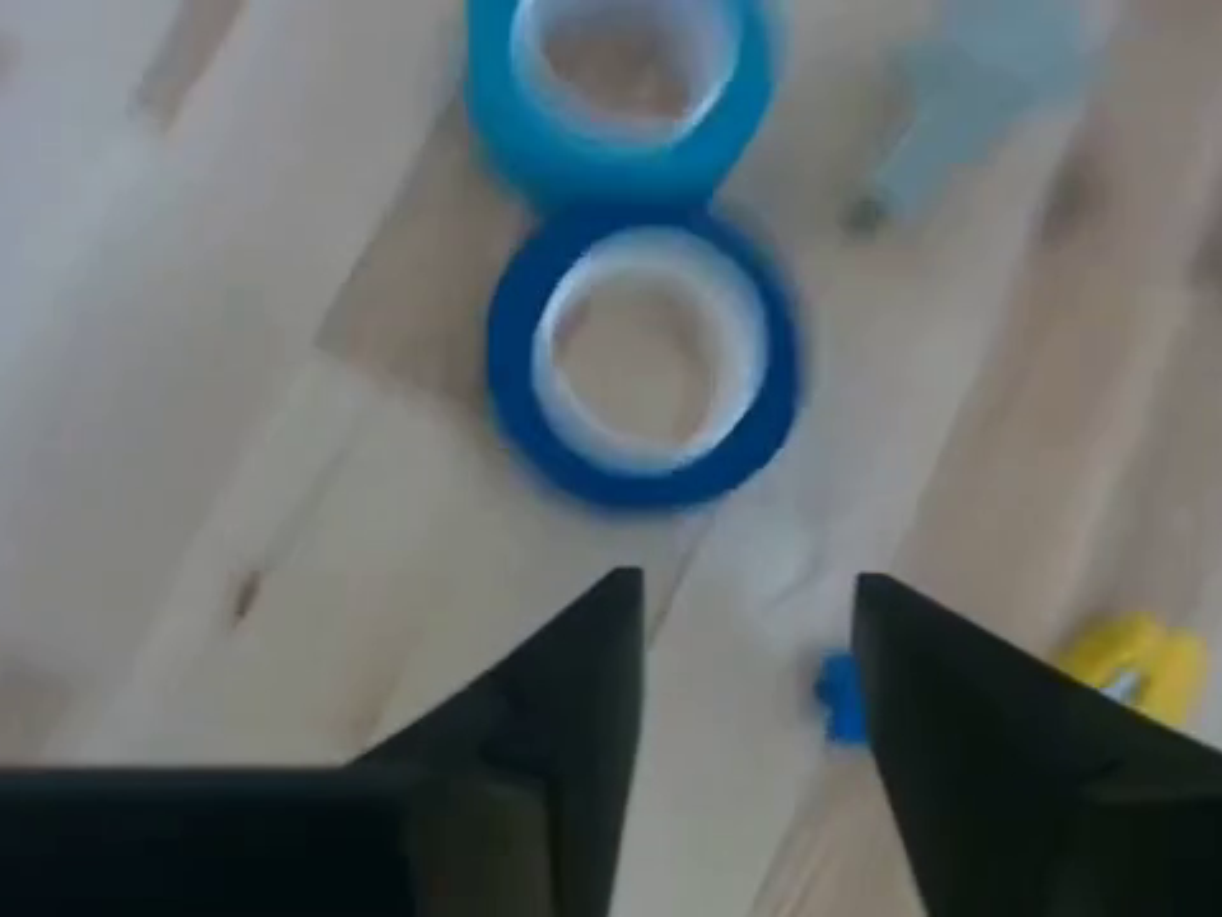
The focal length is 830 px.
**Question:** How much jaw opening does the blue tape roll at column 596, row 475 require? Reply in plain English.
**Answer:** Around 6.1 cm, I'd say.

